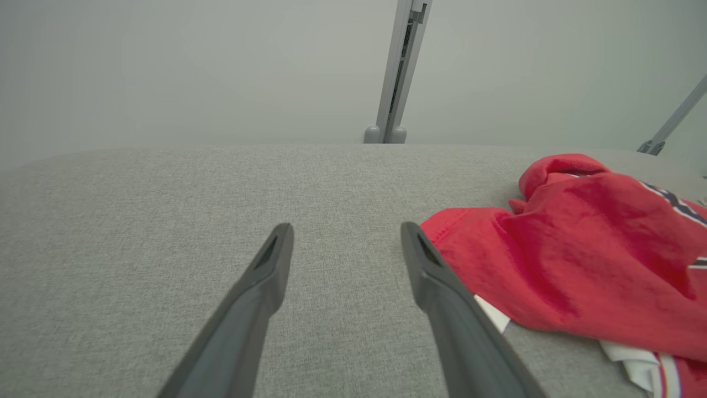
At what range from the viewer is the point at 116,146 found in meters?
0.60

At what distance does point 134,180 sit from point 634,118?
49.42 inches

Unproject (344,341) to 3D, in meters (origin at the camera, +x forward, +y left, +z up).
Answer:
(0.159, 0.005, -0.086)

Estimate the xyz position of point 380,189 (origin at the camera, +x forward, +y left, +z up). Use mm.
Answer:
(279, -28, 5)

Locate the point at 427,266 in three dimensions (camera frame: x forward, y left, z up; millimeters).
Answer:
(81, -22, -21)

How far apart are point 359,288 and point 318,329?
38 mm

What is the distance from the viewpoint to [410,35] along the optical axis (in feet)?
1.88

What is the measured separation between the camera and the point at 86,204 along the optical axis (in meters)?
0.23

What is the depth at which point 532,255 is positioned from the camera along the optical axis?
18.0 centimetres

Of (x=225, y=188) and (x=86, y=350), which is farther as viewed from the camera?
(x=225, y=188)

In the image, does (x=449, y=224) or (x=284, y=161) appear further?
(x=284, y=161)

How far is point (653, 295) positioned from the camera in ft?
0.48

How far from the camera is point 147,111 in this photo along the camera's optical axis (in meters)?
0.57

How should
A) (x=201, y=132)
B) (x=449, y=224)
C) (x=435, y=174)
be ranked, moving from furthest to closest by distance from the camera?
(x=201, y=132) → (x=435, y=174) → (x=449, y=224)

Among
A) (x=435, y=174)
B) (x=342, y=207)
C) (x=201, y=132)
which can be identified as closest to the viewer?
(x=342, y=207)

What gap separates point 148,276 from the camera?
17.8cm

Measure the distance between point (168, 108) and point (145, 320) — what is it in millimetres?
561

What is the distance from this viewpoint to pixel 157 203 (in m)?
0.23

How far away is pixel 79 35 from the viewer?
45.4 cm

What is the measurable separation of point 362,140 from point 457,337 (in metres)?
0.68

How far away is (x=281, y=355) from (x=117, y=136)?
0.69m

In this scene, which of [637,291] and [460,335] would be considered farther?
[637,291]

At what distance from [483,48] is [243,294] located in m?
0.72
